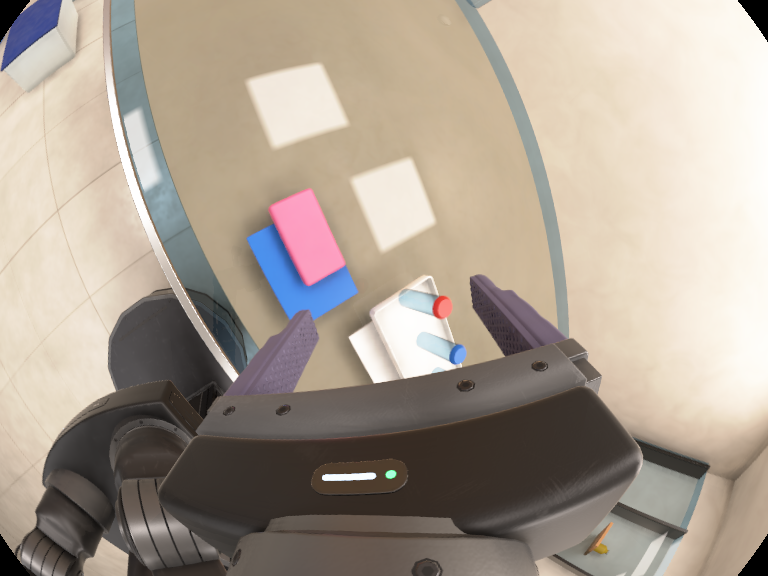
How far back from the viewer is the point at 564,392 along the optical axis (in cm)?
5.0

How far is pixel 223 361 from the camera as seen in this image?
34.6 cm

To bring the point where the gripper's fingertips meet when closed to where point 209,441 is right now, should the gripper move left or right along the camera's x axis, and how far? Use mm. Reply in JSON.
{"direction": "left", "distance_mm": 53}

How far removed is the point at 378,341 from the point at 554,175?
2083mm

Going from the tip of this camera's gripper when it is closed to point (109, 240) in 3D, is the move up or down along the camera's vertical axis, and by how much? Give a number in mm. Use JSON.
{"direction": "up", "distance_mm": 217}

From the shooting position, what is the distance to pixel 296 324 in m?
0.163

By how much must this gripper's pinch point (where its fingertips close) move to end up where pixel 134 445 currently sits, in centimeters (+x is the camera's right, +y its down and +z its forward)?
(-32.2, 18.6, 1.8)

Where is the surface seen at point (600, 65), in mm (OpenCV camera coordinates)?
(1388, -1427, 940)

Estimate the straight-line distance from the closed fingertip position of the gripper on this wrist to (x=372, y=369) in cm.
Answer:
33.3

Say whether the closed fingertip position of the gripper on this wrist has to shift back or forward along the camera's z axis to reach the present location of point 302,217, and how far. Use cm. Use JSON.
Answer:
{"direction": "forward", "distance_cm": 18.3}

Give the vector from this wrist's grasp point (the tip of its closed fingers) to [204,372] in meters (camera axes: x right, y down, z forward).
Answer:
(-0.659, 0.294, 0.637)

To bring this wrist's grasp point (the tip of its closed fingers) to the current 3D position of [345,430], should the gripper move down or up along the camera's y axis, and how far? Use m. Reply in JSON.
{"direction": "down", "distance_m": 0.019}

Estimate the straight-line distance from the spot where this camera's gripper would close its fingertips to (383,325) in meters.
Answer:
0.285

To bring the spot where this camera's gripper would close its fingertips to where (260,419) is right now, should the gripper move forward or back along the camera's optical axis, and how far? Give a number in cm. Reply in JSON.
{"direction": "back", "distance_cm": 11.9}

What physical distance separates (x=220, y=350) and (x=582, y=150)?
7.410ft

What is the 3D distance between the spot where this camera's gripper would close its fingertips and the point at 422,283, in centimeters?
31.9

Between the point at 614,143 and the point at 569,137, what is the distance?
353mm

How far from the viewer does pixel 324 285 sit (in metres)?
0.420

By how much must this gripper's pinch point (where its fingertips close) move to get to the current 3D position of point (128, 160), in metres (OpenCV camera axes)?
(-0.360, -0.192, 0.049)

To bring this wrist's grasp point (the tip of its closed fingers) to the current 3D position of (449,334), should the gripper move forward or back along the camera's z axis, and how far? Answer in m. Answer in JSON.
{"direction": "forward", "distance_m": 0.345}
